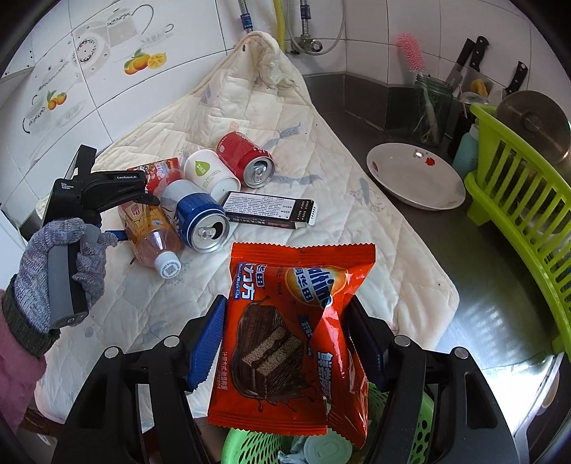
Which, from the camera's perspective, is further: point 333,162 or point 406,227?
point 333,162

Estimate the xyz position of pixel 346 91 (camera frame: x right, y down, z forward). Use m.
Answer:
(0.174, -0.425, 0.493)

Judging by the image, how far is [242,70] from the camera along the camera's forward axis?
0.291 metres

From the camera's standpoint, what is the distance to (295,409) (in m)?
0.076

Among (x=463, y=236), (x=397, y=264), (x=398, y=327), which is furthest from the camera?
(x=463, y=236)

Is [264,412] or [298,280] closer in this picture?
[264,412]

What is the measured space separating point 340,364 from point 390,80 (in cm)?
57.7

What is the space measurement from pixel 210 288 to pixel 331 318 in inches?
7.62

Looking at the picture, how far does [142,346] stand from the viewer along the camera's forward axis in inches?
8.12

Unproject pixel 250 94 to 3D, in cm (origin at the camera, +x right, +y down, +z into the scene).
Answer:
(-6.6, -28.7, 35.0)

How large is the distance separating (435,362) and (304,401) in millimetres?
58

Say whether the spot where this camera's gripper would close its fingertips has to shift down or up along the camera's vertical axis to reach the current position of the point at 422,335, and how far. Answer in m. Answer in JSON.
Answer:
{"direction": "down", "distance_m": 0.056}

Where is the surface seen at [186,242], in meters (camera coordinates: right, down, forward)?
(-0.119, 0.000, 0.247)

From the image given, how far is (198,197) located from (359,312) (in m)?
0.234

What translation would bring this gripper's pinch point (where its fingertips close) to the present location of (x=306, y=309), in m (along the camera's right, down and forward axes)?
(0.009, -0.006, -0.031)

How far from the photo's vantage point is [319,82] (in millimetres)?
465

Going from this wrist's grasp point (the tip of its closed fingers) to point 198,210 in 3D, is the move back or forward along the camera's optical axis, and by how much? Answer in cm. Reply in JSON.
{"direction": "forward", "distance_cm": 10.9}

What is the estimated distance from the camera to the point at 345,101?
0.521 m

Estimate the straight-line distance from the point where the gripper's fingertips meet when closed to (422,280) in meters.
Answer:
0.165

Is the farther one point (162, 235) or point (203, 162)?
point (203, 162)

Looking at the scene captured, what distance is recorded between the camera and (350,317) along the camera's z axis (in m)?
0.096

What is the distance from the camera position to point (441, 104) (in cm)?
33.0

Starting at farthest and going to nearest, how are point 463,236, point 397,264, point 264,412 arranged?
point 463,236, point 397,264, point 264,412

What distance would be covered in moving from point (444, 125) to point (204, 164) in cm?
53.1

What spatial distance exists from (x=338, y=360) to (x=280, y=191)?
0.924 ft

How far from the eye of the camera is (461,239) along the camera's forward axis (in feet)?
0.830

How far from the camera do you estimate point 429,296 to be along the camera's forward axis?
0.188m
